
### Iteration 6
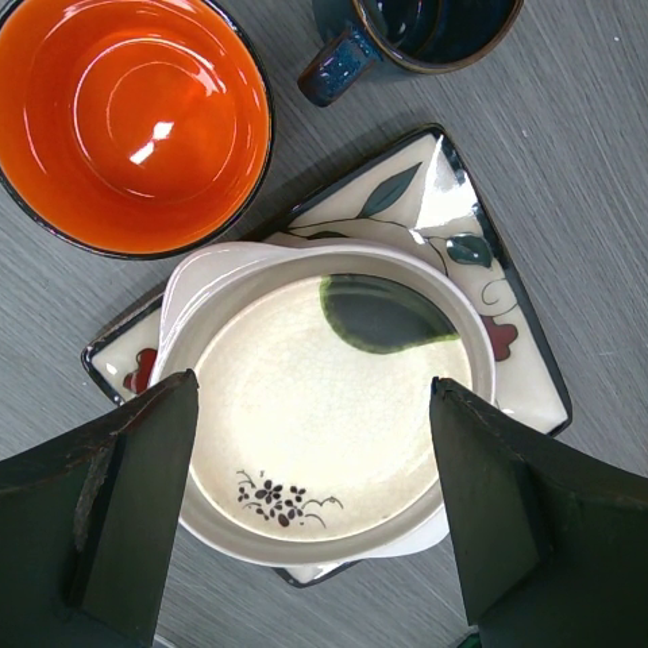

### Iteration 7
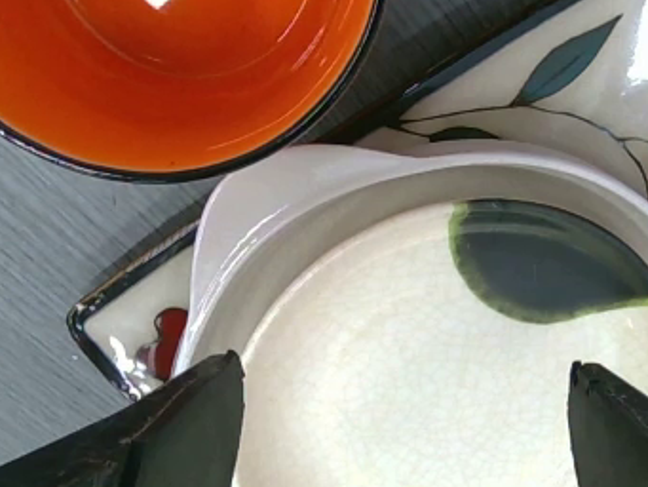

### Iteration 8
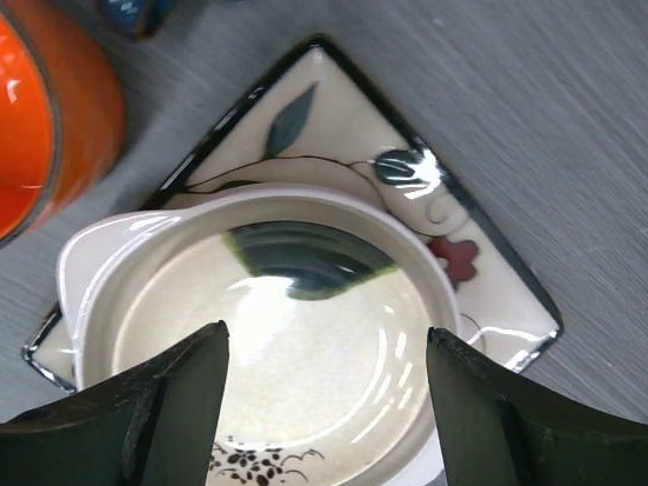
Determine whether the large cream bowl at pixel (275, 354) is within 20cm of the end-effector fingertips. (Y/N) Y
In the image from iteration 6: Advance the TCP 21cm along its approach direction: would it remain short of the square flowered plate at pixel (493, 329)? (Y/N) N
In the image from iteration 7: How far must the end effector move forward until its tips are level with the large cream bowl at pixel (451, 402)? around 4.9cm
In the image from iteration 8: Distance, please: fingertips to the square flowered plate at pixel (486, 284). around 13.0cm
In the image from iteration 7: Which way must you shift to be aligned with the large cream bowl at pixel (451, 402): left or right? right
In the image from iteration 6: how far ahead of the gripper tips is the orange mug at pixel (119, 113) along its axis around 13.5cm
